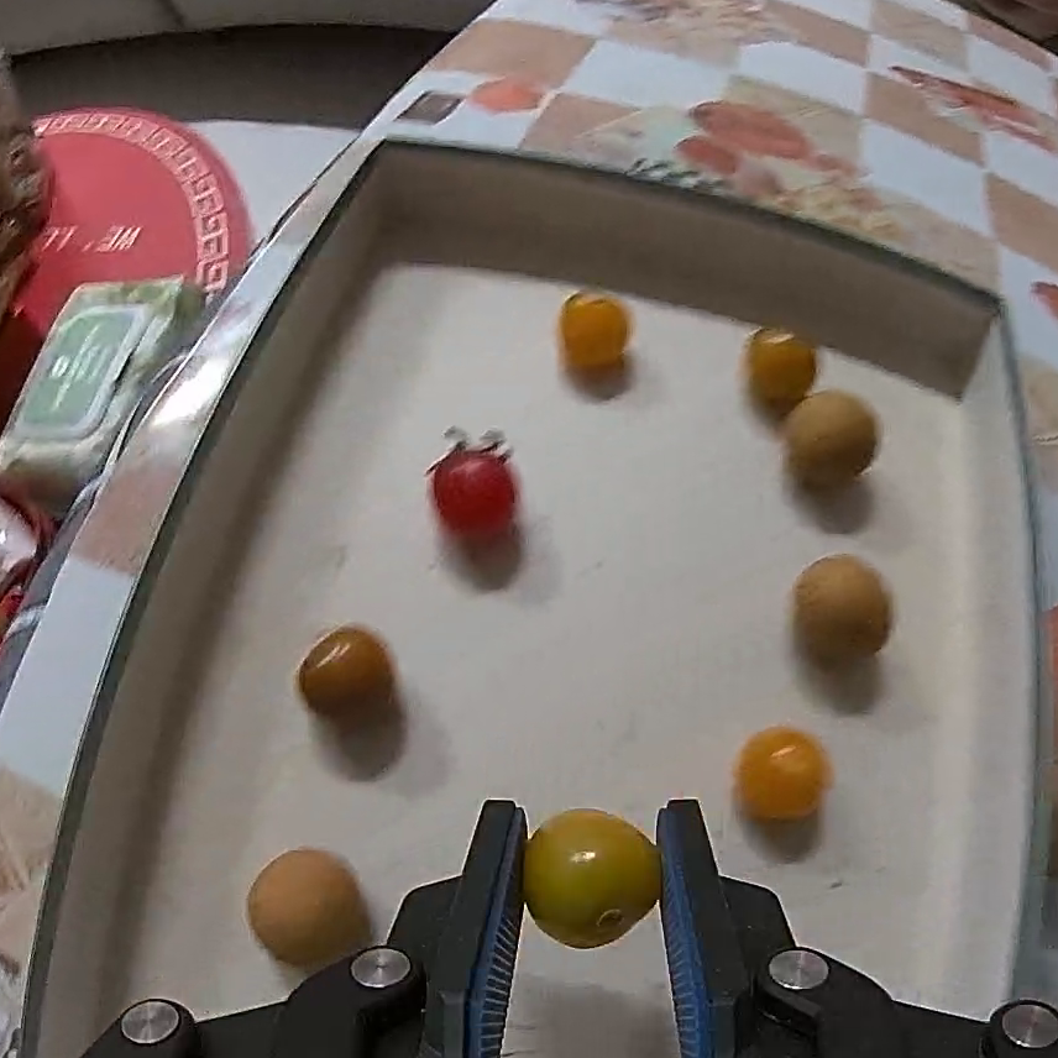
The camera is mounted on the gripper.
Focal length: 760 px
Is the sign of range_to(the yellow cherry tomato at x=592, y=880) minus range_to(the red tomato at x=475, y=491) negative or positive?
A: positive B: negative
B
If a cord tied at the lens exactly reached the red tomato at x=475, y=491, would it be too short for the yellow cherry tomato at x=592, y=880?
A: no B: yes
A
